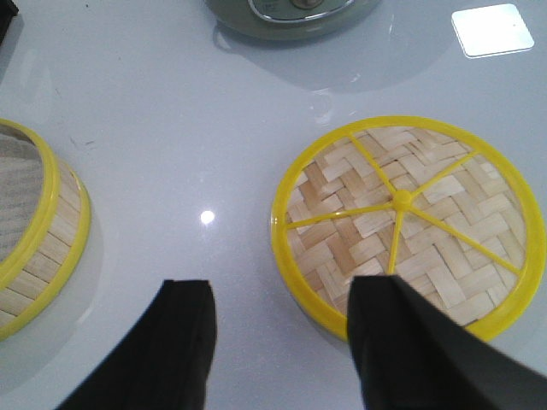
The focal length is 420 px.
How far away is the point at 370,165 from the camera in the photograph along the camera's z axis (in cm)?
36.9

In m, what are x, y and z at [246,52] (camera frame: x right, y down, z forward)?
(-0.030, -0.176, 0.520)

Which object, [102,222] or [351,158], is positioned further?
[102,222]

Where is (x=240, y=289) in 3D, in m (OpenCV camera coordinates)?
(-0.026, 0.082, 0.366)

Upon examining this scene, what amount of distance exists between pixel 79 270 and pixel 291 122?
25.7 centimetres

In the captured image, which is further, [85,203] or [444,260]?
[85,203]

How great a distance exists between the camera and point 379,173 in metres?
0.361

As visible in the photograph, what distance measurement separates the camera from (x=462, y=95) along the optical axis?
438 millimetres

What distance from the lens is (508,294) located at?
0.311 meters

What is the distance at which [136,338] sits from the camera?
0.085m

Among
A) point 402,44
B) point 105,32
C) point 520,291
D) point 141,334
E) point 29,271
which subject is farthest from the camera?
point 105,32

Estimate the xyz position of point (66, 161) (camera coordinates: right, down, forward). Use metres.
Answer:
(-0.227, -0.037, 0.471)

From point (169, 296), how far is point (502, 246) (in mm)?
301

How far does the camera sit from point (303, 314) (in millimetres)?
348

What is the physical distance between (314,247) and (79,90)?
0.373 meters

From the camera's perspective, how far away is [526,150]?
39.6 cm

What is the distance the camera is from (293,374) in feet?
1.069

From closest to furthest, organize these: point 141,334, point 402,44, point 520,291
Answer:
1. point 141,334
2. point 520,291
3. point 402,44

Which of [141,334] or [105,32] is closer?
[141,334]

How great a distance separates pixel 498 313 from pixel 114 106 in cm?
44.7

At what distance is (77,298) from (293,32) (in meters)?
0.355

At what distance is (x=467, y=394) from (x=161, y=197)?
39.0cm

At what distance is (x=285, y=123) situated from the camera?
454 mm
